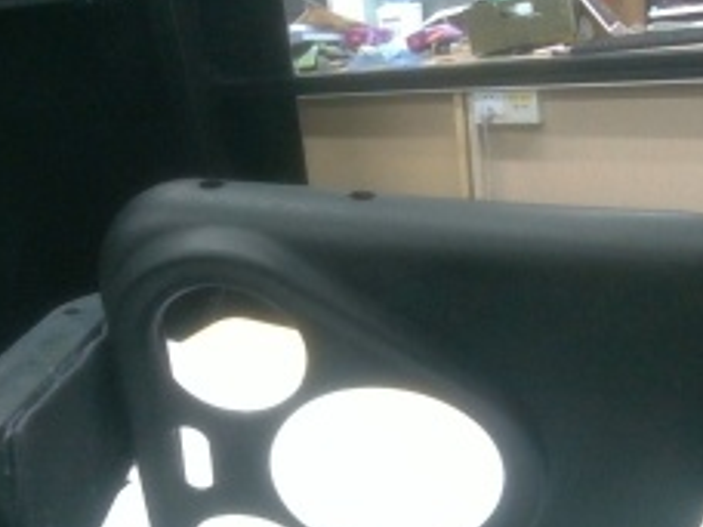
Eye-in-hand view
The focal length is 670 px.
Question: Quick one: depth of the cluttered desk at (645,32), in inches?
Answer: The camera is 62.4 inches from the cluttered desk at (645,32).

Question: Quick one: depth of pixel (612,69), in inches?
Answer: The camera is 41.3 inches from pixel (612,69).

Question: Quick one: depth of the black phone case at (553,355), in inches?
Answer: The camera is 3.0 inches from the black phone case at (553,355).

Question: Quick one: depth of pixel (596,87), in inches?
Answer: The camera is 59.6 inches from pixel (596,87).

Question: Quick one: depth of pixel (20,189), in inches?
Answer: The camera is 50.3 inches from pixel (20,189).

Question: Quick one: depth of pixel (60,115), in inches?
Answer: The camera is 52.5 inches from pixel (60,115).

